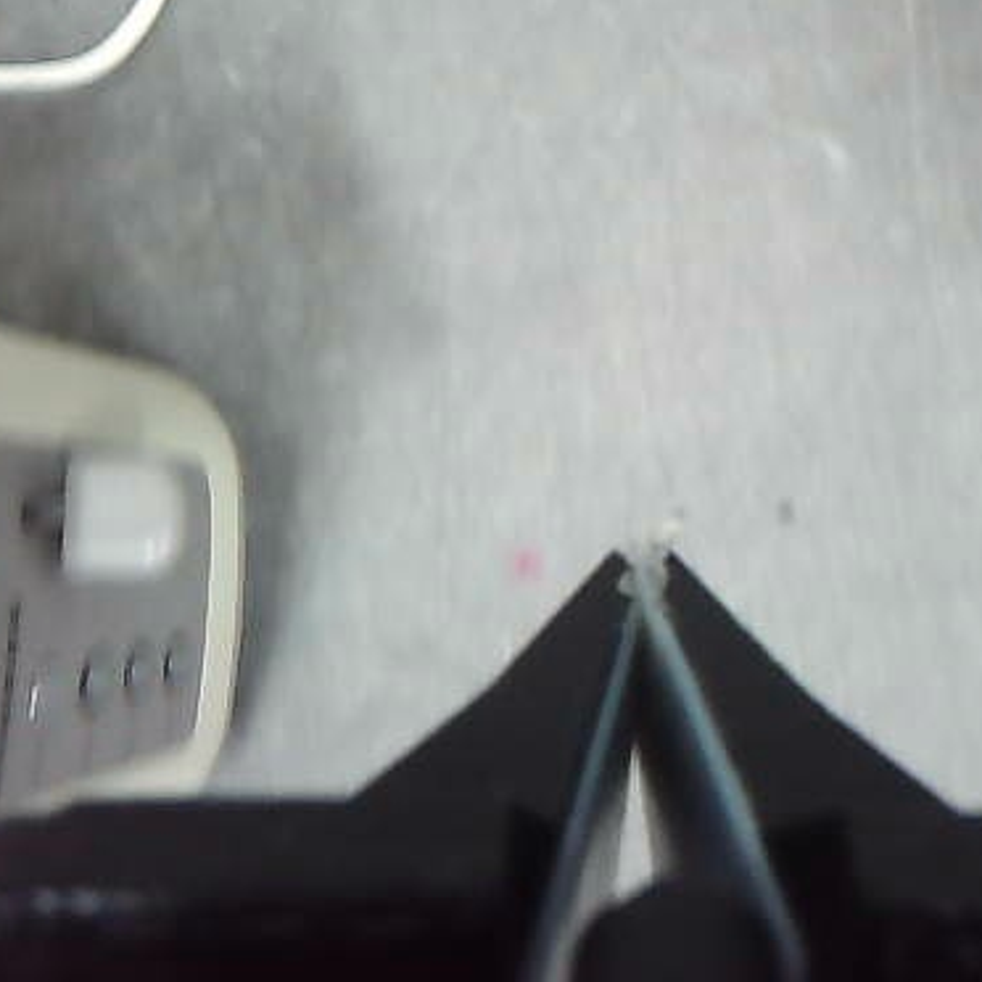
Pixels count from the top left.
**Question:** Please work out how wide the pale lever is.
**Answer:** ~2.7 cm

**Question:** How far does the camera sit from the pale lever?
**Answer:** ~26.9 cm

